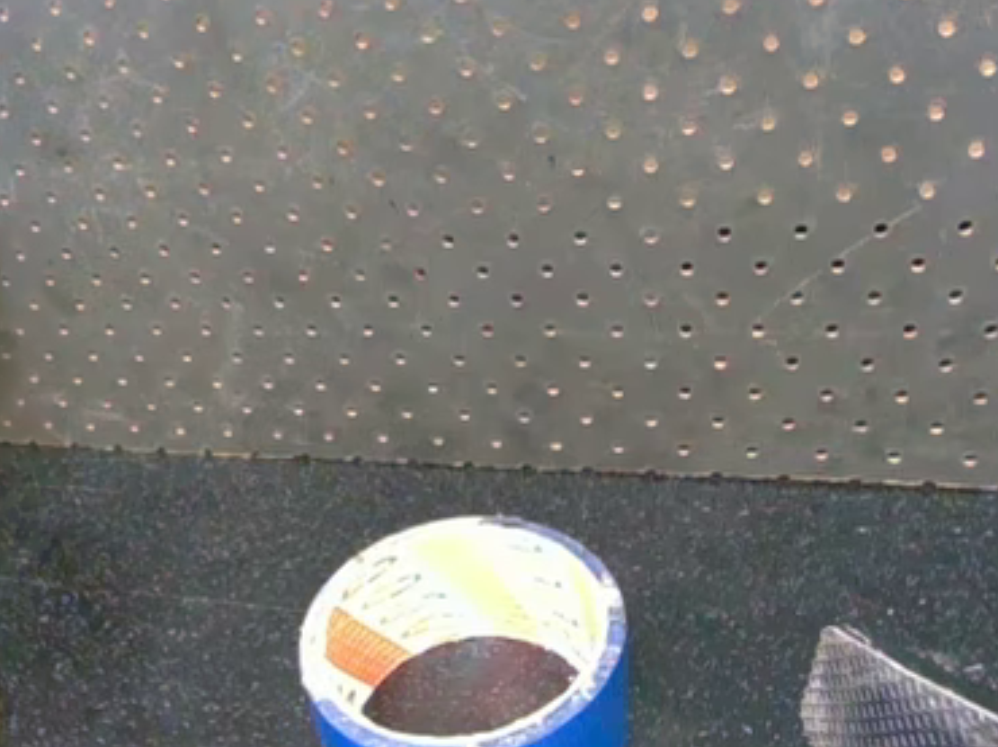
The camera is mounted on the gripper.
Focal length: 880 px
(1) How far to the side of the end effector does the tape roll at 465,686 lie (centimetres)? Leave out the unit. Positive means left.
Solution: -1.1
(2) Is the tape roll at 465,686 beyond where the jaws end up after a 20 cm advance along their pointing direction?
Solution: nope
